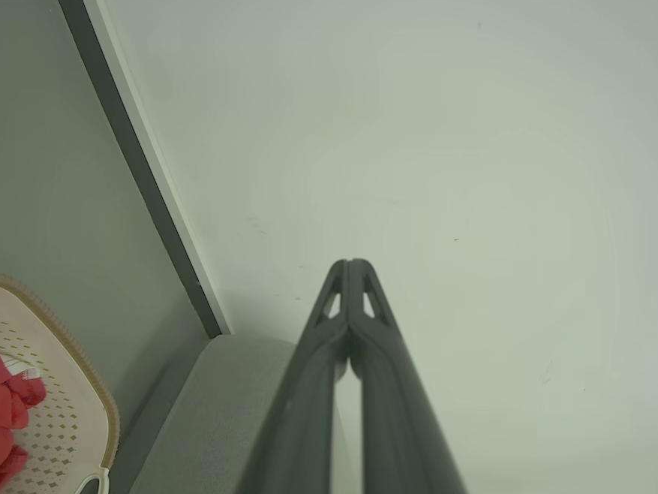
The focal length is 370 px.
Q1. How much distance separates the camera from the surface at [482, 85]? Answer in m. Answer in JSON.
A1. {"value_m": 0.475}

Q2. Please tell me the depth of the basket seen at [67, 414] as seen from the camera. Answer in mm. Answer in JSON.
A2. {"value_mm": 411}

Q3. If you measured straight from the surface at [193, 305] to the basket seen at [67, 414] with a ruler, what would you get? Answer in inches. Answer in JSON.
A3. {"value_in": 16.0}

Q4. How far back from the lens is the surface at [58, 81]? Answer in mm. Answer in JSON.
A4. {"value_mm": 562}

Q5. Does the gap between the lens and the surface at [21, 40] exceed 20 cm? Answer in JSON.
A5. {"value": true}

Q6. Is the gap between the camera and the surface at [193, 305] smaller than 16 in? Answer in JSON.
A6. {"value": false}

